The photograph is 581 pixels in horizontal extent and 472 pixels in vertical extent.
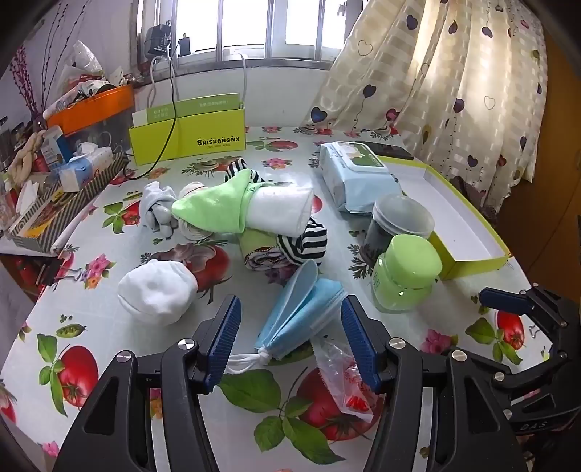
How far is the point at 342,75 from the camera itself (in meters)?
0.480

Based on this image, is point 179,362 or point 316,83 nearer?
point 179,362

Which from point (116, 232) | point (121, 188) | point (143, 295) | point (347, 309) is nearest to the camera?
point (347, 309)

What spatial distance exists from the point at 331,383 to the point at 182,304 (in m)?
0.121

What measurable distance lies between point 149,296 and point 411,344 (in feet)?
0.733

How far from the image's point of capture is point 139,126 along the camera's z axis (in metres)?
0.355

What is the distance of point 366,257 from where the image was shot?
24.1 centimetres

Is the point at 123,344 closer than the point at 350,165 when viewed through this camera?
Yes

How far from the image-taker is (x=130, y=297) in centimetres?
14.0

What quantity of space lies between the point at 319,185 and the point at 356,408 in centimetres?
31.5

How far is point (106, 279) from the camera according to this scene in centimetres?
19.5

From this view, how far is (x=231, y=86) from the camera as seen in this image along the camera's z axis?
506 mm

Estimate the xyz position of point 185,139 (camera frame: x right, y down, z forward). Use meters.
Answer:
(-0.224, -0.227, 0.409)

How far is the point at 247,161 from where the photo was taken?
1.343ft

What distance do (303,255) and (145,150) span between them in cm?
45.1

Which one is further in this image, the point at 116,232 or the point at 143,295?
the point at 116,232

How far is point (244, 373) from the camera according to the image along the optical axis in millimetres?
147

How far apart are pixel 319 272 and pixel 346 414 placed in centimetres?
13.8

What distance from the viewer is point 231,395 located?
13.3 cm

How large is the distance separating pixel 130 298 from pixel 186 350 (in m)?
0.109

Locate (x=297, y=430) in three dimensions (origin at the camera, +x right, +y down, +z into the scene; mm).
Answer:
(6, 132, 116)

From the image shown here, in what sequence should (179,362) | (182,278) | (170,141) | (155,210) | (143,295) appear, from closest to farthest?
1. (179,362)
2. (143,295)
3. (182,278)
4. (155,210)
5. (170,141)

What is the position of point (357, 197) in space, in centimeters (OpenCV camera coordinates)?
(8.4, -5.7, 25.9)
